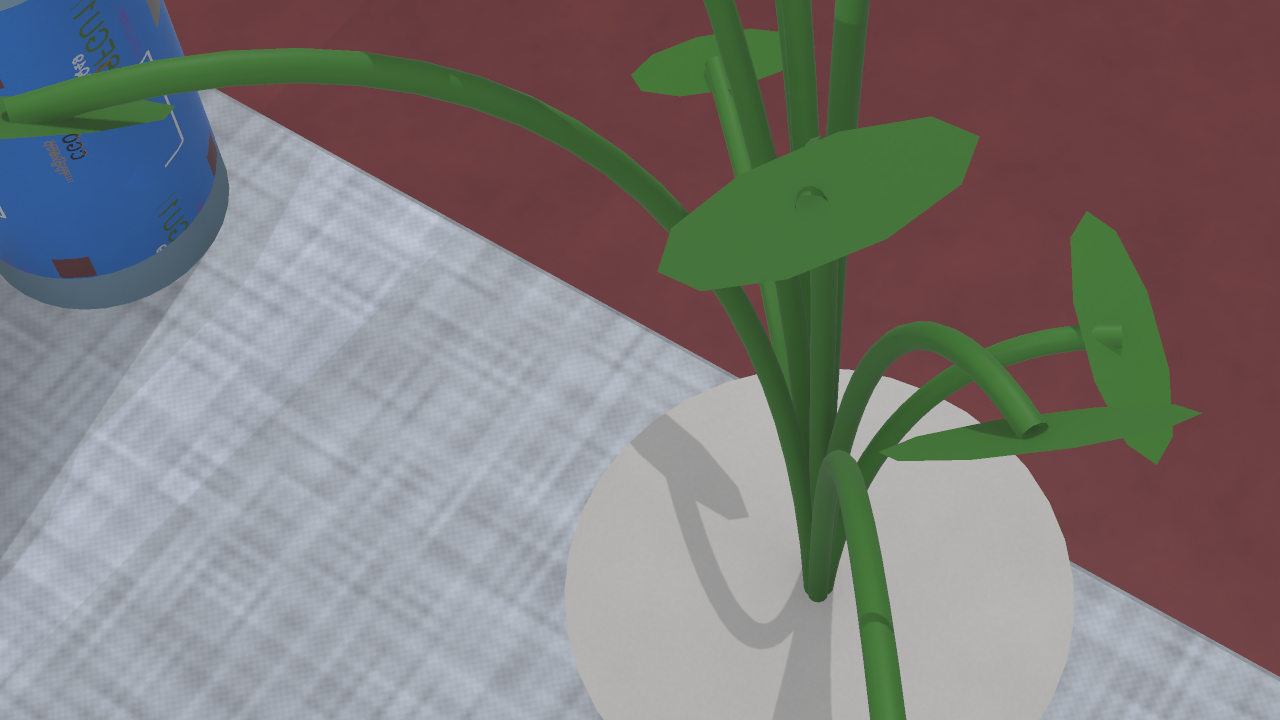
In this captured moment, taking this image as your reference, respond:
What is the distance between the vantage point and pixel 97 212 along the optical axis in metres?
0.540

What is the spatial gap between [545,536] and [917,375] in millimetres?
1096

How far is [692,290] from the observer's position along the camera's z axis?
165.3 cm

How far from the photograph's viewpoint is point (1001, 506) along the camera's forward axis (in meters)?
0.430

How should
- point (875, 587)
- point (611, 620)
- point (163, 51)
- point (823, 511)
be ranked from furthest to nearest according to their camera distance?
point (163, 51)
point (611, 620)
point (823, 511)
point (875, 587)

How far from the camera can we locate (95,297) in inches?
22.42

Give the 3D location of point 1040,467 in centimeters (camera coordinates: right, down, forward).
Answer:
(28.8, 7.7, 155.8)

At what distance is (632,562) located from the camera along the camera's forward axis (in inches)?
16.86

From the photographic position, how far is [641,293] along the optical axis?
165.4cm

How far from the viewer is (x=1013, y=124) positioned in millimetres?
1716

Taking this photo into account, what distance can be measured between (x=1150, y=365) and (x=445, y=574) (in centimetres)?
23.5

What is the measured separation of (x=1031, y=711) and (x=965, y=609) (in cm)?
2.4

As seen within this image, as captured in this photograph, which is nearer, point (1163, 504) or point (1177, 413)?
point (1177, 413)

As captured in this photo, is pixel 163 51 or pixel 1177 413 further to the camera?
pixel 163 51

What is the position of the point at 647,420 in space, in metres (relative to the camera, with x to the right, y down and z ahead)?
(0.002, 0.015, 0.547)

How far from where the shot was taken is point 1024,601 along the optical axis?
1.375 ft

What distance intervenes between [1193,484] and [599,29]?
61.2cm

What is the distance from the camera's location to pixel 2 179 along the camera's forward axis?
524 mm

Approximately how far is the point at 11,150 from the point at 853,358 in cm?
114.4

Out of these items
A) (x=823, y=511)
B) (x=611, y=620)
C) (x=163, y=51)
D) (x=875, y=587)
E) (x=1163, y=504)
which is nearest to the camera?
(x=875, y=587)

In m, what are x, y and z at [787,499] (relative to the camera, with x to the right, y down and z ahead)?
(0.030, 0.028, 0.433)

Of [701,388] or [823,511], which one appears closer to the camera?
[823,511]

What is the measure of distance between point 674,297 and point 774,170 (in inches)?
55.34
